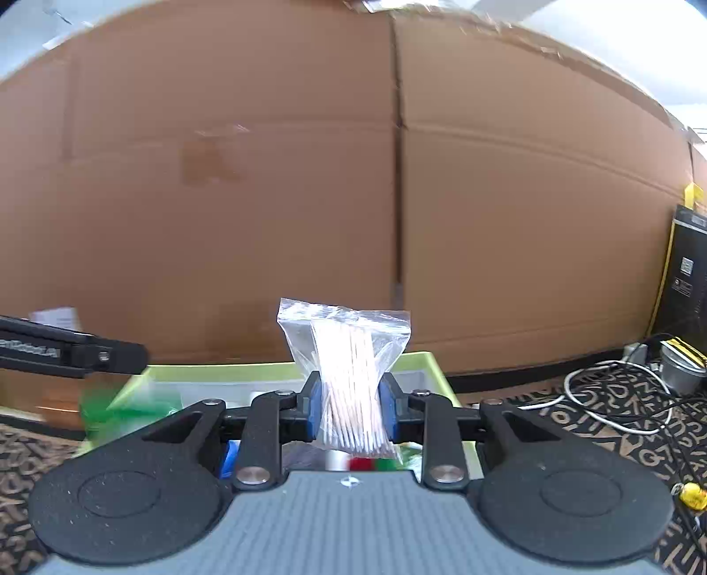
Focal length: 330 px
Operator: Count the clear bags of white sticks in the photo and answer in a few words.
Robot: One bag
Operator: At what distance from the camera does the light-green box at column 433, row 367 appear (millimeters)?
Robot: 269
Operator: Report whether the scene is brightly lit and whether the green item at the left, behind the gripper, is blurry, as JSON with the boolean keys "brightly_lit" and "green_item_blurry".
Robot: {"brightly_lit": true, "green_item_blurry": true}
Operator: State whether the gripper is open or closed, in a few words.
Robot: Closed around an object
